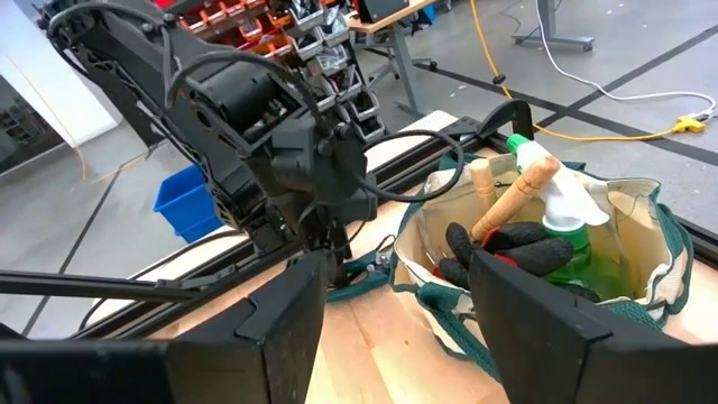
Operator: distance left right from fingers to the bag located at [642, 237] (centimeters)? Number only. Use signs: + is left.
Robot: -16.8
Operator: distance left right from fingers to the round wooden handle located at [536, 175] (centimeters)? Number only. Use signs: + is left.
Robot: -10.3
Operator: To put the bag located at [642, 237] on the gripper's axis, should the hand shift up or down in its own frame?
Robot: down
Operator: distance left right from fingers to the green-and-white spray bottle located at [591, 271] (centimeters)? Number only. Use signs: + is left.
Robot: -16.7
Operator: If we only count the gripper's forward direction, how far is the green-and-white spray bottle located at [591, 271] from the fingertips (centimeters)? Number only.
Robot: 14.5
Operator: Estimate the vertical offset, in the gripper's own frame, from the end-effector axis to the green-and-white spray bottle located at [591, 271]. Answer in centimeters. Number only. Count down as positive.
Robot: 9.0
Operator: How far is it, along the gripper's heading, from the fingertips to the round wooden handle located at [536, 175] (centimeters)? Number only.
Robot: 12.9
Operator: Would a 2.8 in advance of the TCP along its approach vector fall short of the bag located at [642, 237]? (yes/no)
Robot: Yes.
